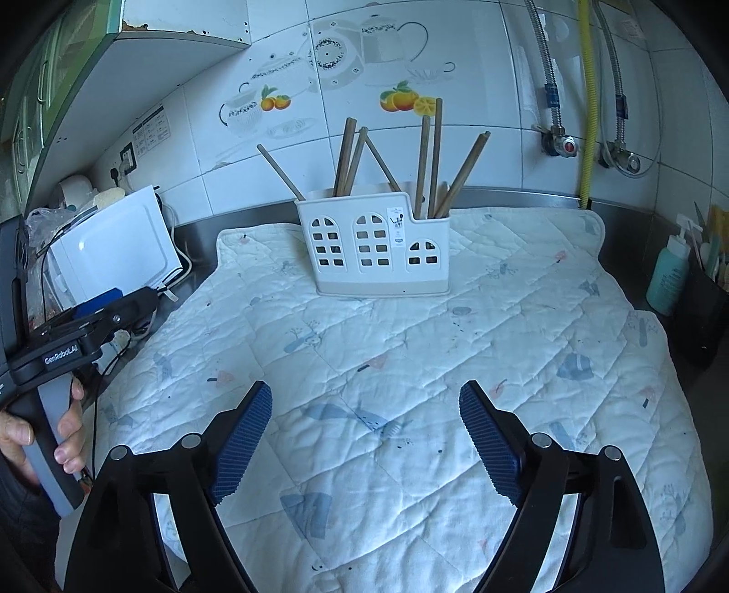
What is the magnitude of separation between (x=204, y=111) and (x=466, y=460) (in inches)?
28.78

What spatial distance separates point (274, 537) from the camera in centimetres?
14.8

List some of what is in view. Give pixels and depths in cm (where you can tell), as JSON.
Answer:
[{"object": "white appliance", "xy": [114, 246]}, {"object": "teal bottle", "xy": [667, 273]}, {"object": "quilted white cloth", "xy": [410, 365], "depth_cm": 27.6}, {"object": "yellow hose", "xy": [591, 90]}, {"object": "white utensil holder", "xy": [378, 246], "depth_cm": 34.3}]

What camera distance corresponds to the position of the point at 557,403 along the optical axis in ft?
0.656

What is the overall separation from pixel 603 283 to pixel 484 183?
263 mm

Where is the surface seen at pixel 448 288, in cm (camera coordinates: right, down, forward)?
(11.7, -2.9, 37.4)

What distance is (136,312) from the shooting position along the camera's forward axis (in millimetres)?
142

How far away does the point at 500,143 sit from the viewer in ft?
1.182

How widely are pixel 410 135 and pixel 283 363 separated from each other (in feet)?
1.305

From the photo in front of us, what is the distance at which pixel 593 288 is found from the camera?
320mm

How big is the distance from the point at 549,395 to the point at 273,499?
0.254 meters

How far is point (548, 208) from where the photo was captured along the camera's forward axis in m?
0.368

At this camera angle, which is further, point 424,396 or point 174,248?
point 174,248

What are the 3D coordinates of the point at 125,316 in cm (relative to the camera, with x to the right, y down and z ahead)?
(-15.5, 0.4, 13.4)

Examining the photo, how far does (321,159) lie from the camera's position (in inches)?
17.95

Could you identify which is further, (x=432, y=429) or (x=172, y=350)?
(x=172, y=350)

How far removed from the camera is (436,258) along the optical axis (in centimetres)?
34.3

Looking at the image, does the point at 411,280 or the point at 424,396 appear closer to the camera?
the point at 424,396
